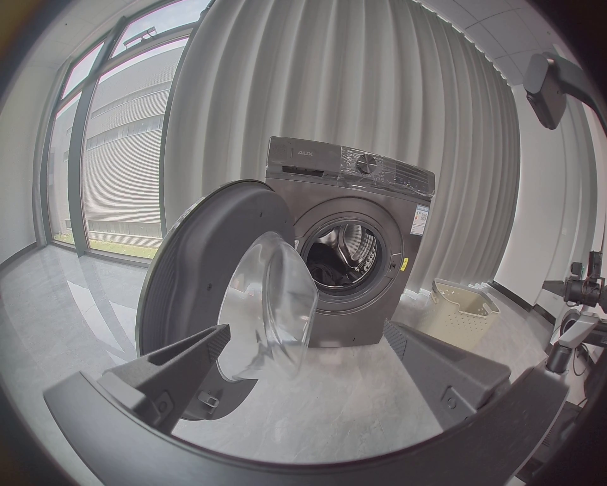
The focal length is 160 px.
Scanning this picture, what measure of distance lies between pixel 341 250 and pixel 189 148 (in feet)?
3.34

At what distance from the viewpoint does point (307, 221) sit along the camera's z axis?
19.93 inches

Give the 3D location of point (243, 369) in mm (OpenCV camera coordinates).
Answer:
(-87, 186, 196)

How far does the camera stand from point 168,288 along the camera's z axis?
11.5cm

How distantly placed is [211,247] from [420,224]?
0.65 metres

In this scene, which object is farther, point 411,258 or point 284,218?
point 411,258

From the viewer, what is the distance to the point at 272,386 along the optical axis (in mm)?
501

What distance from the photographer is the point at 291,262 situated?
0.36m

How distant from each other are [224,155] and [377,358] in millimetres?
1314

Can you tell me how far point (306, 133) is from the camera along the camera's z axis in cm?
79.3

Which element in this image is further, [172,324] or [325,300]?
[325,300]

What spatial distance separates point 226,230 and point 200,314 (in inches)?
3.55

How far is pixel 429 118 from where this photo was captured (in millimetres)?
769

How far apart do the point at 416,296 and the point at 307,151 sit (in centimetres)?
140.9

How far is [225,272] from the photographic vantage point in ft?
0.57

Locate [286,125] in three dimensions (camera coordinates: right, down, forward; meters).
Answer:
(-0.083, -0.605, 0.738)

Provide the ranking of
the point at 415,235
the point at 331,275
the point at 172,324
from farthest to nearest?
the point at 331,275 → the point at 415,235 → the point at 172,324

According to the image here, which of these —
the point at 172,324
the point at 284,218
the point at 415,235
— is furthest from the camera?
the point at 415,235

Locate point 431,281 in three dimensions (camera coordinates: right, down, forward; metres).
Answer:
(1.136, 0.341, 1.187)

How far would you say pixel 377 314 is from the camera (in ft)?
2.12

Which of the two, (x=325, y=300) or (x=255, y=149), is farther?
(x=255, y=149)

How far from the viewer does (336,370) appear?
1.953 ft

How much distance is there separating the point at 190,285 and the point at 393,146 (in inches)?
44.12
